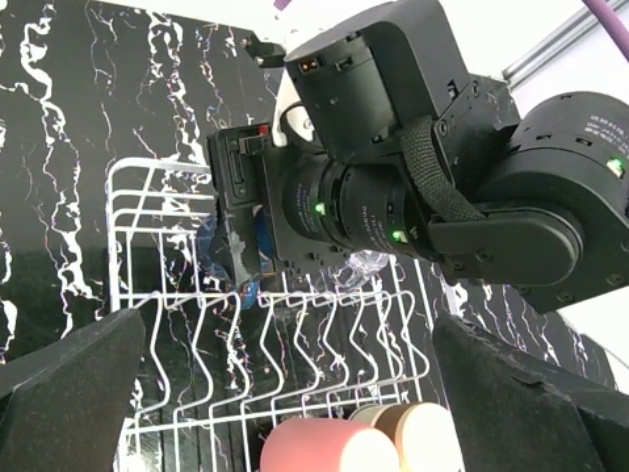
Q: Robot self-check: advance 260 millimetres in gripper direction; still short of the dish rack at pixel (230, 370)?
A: No
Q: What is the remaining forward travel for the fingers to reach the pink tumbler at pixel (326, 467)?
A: 42 millimetres
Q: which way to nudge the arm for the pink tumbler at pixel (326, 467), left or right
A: Right
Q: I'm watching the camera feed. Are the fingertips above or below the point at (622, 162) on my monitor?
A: Below
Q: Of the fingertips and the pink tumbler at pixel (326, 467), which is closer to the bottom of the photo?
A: The pink tumbler at pixel (326, 467)
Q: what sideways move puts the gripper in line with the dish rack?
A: Left: 59 millimetres
